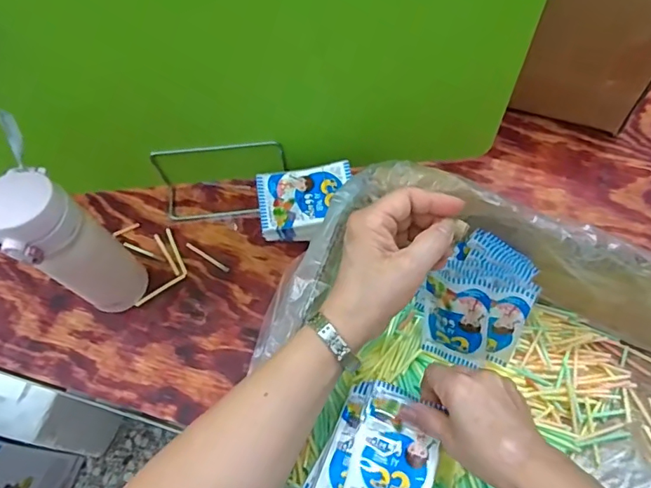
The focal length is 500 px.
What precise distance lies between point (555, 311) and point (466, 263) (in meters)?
0.143

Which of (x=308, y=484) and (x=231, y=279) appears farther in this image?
(x=231, y=279)

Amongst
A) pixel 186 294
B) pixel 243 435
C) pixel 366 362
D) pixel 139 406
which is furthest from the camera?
pixel 186 294

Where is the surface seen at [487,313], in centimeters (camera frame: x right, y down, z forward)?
(14.2, 6.1, 42.6)

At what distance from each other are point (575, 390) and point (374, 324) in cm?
27.1

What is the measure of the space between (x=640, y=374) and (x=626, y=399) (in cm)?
4.1

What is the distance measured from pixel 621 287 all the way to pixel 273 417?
1.111 feet

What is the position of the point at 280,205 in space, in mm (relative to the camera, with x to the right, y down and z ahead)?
(-48, -42, 565)

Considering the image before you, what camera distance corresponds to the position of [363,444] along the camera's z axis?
1.382 feet

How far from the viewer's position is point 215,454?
31.9cm

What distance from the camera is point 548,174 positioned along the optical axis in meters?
0.640

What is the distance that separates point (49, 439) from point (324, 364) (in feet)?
2.704

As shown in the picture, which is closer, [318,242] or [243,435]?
[243,435]

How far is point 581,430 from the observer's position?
466 mm

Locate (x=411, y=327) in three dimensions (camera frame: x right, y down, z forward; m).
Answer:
(0.088, 0.086, 0.504)

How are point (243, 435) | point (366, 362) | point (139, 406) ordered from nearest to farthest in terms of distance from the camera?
point (243, 435)
point (366, 362)
point (139, 406)

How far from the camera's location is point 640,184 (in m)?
0.625

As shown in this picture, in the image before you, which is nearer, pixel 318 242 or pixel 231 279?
pixel 318 242

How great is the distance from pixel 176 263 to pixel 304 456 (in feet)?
0.932

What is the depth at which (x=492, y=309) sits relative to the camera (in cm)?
43.5

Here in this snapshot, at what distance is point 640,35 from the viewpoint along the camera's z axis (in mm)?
514

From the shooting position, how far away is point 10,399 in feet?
3.057

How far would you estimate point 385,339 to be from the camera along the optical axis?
49.7cm
